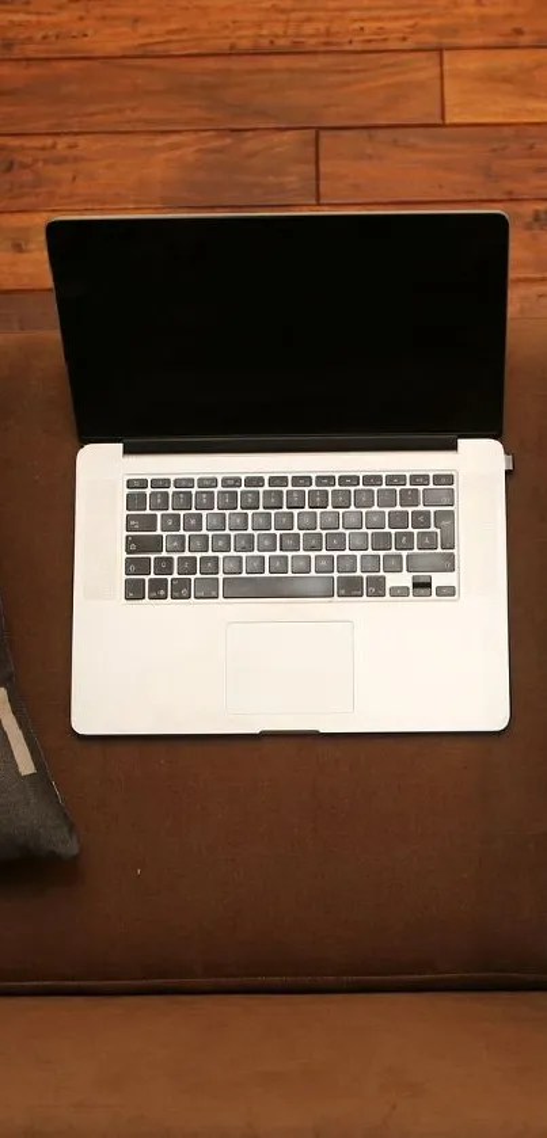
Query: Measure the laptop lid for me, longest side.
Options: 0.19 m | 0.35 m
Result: 0.35 m
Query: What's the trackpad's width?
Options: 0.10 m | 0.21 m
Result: 0.10 m
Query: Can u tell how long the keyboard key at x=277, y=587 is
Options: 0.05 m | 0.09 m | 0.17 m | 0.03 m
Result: 0.09 m
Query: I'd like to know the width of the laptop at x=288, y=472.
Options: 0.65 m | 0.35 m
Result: 0.35 m
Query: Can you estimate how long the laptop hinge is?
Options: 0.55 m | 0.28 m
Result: 0.28 m
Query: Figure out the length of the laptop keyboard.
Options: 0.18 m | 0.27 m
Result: 0.27 m
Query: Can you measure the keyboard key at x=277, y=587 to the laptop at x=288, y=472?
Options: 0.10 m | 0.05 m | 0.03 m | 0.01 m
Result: 0.10 m
